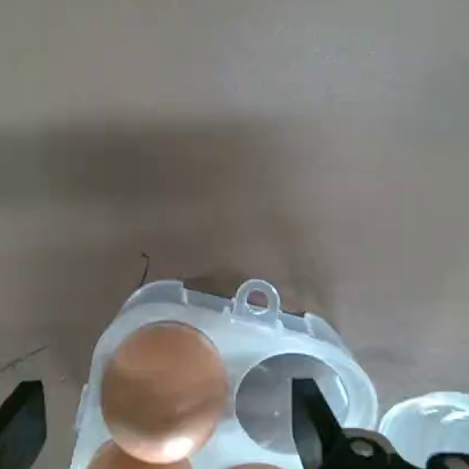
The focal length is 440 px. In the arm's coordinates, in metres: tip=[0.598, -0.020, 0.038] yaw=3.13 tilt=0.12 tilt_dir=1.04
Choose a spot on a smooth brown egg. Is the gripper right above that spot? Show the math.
Smooth brown egg: at (163, 389)
Spot straight below the gripper: (172, 384)
Gap right in the picture: about 0.000 m
Gap up in the picture: about 0.009 m
Picture right, in the arm's axes = (cos(yaw), sin(yaw)) = (cos(3.13), sin(3.13)) = (-1.000, 0.012)
Picture up, in the arm's axes = (-sin(yaw), cos(yaw)) = (-0.012, -1.000)
Move = gap right * picture right + gap up * picture up = 0.000 * (-1.000, 0.012) + 0.009 * (-0.012, -1.000) = (0.000, -0.009) m
New position = tip + move = (0.598, -0.020) + (0.000, -0.009) = (0.598, -0.029) m
Length of the move = sqrt(0.000^2 + (-0.009)^2) = 0.009 m
Lined up (within 0.02 m)? 0.009 < 0.02, so yes
